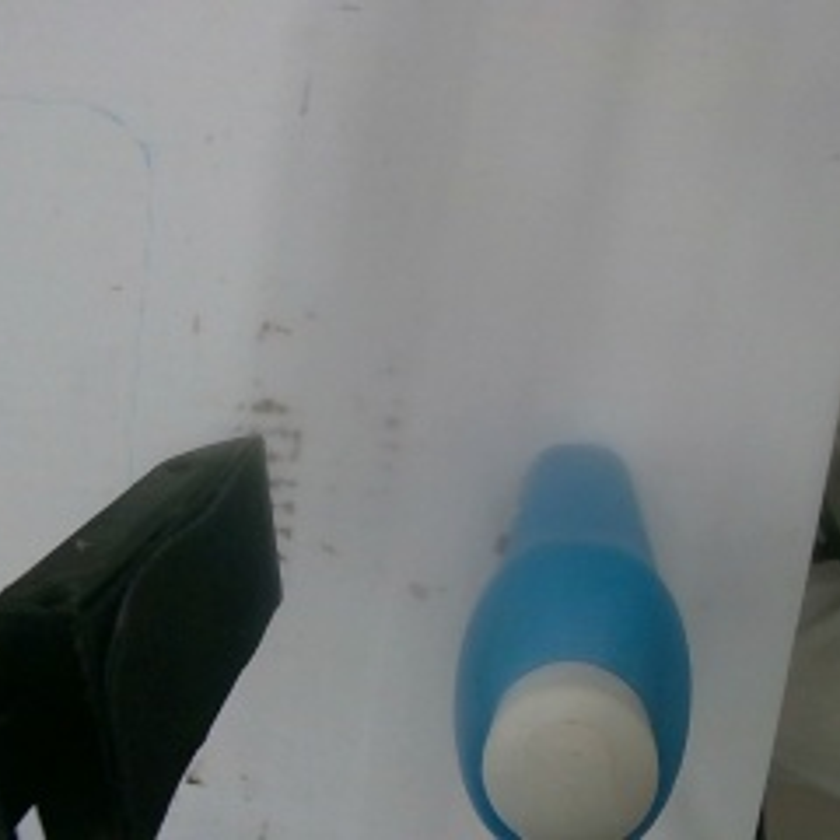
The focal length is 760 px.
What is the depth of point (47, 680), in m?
0.06
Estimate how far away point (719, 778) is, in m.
0.33
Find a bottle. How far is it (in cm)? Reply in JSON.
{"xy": [579, 673], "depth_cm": 14.5}
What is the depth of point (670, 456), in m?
0.32
